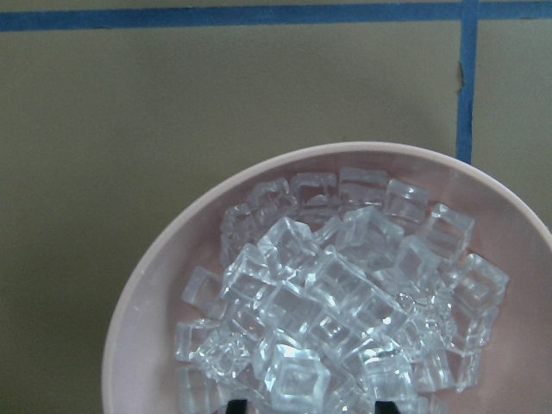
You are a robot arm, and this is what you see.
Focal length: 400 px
Q: Is the spot at <428, 375> more than 8 centimeters from where the picture was taken?
A: Yep
Q: Depth-wise, which is further back, the spot at <247, 337> or the spot at <71, 310>?
A: The spot at <71, 310>
Q: What depth does the camera see the spot at <525, 184> at?
A: 25.8 centimeters
Q: Could you work out the distance between the spot at <247, 337> and the spot at <52, 343>?
A: 14.0 centimeters
Q: What is the depth value of the spot at <245, 124>?
A: 23.7 centimeters
Q: Does the spot at <210, 47> fall at a range of less than 9 centimeters from the camera?
A: Nope
